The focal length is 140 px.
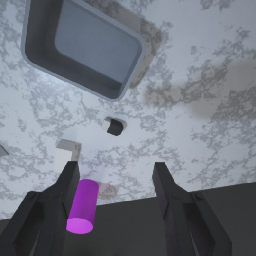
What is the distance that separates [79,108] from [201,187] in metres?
0.33

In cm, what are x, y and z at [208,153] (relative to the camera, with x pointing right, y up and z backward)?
(16.2, -5.2, -30.4)

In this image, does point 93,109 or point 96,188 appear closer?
point 93,109

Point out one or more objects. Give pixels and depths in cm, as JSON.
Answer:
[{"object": "cylinder", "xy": [83, 207], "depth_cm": 27.0}, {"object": "block", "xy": [63, 154], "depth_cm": 25.7}, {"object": "tray", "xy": [81, 46], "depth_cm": 19.6}, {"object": "plug", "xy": [112, 126], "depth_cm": 24.3}]

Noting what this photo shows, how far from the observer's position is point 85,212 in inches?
10.41

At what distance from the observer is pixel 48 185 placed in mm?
334

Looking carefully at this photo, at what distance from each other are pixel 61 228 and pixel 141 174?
0.26 metres

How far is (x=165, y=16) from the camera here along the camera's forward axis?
0.19 meters

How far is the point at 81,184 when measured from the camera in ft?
1.03

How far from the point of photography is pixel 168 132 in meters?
0.28

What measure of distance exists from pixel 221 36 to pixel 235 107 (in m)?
0.12

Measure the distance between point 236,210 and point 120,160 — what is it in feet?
6.00

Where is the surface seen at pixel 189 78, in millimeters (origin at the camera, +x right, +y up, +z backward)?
(93, 76, -228)

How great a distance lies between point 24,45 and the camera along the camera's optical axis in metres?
0.15

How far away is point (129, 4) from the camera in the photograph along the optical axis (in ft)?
0.59

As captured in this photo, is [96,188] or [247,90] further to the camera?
[96,188]

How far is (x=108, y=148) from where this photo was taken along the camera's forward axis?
287 millimetres
